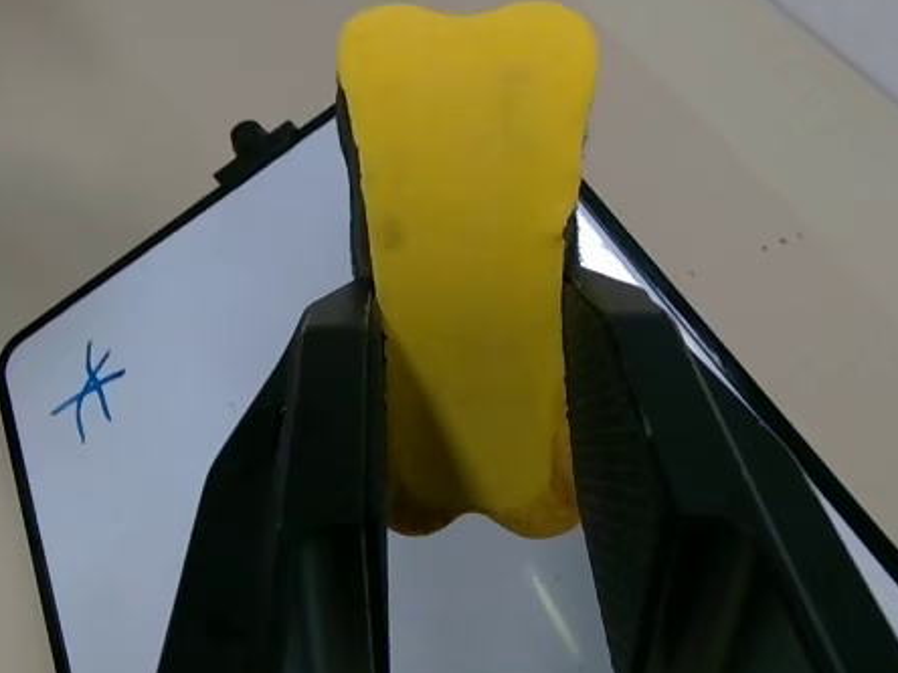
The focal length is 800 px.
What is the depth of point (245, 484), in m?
0.068
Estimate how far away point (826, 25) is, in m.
0.607
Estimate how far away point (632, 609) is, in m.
0.069
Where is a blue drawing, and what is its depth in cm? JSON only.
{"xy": [98, 382], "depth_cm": 24.2}
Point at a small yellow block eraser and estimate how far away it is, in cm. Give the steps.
Location: (466, 106)
Opposite edges: (468, 17), (468, 512)
Apparent size = 512 − 17 = 495 px
True size ≈ 5.9 cm
Distance = focal length × true size ÷ apparent size = 800 × 5.9 ÷ 495 = 9.5 cm
